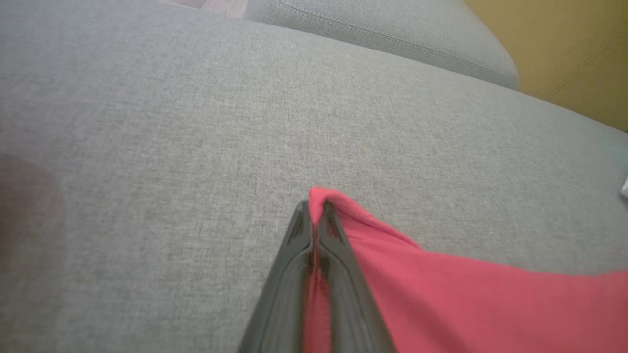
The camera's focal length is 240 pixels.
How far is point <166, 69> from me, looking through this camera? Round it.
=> 14 centimetres
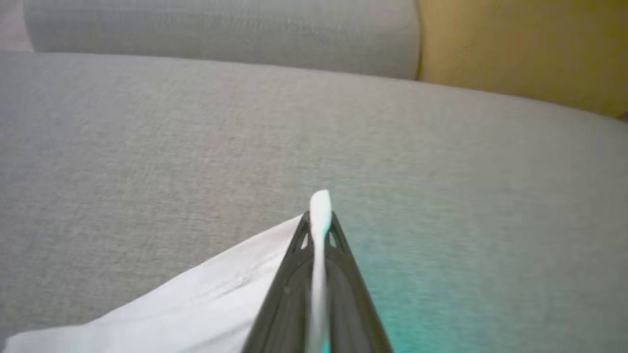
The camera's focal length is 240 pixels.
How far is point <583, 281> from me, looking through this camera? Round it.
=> 11 centimetres
